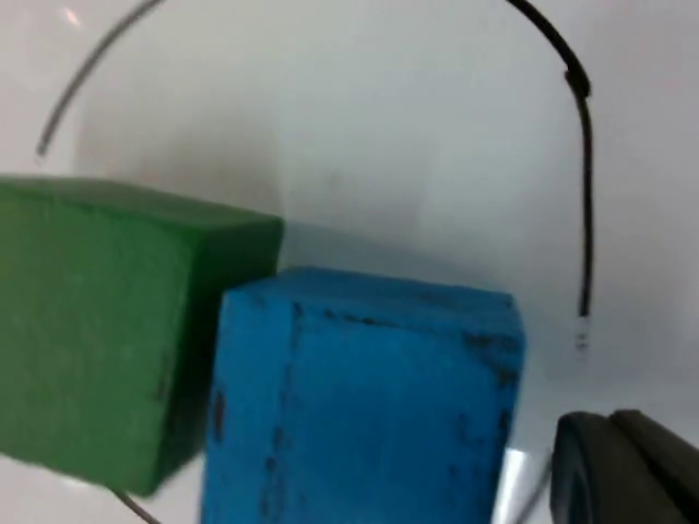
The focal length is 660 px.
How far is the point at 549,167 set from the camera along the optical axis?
0.467ft

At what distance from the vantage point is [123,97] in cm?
16.2

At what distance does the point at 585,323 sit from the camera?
0.475 feet

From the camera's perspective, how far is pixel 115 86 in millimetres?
163

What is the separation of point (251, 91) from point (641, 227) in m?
0.091

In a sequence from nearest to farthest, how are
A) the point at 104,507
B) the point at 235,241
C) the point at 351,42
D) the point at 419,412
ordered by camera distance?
the point at 419,412 → the point at 235,241 → the point at 351,42 → the point at 104,507

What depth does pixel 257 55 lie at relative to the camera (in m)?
0.154

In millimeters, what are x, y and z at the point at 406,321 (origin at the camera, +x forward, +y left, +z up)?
(103, -9, -6)

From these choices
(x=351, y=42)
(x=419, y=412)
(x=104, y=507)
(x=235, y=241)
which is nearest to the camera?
(x=419, y=412)

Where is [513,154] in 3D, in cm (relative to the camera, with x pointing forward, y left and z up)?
(14.4, -3.6, 2.7)

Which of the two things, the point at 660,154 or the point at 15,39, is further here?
the point at 15,39

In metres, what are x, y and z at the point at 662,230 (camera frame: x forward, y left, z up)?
(0.139, -0.065, 0.010)

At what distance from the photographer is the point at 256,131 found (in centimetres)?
15.6

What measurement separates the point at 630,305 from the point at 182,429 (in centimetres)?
9.5

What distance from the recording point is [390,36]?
0.147 m

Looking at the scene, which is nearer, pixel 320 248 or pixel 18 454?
pixel 18 454

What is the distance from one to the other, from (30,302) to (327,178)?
0.223ft

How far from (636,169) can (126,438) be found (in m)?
0.112

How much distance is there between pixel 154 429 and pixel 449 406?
5.1cm

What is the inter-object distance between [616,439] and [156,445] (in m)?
0.076

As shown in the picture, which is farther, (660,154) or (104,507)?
(104,507)

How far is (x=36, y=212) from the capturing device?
4.51 inches

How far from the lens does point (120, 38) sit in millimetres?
161
